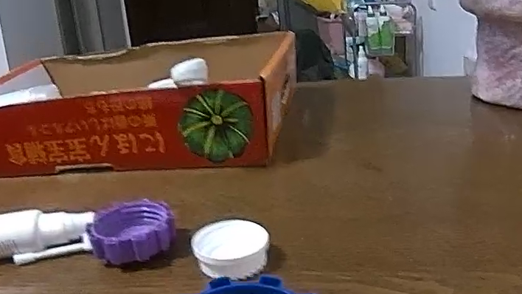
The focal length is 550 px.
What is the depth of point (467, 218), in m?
0.331
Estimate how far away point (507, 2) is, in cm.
45.4
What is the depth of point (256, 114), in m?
0.410
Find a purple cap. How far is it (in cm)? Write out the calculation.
Pixel: (130, 238)
Edges: (90, 239), (175, 224)
Apparent span = sqrt((175 - 90)^2 + (239 - 224)^2) = 86 px
Real span: about 5.1 cm
Distance = focal length * real span / apparent span = 550 * 5.1 / 86 = 32.6 cm
